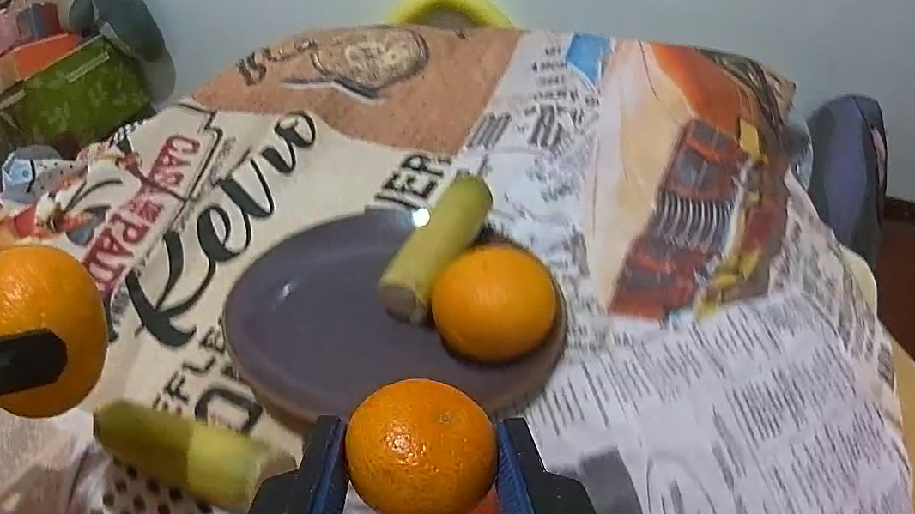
Would a gripper nudging the plate @ (310, 331) straight to the image's closest side edge push it left or right?

Left.

Which direction, left or right, would you tug the plate @ (310, 331) to get it farther from the middle of the image?

Left.

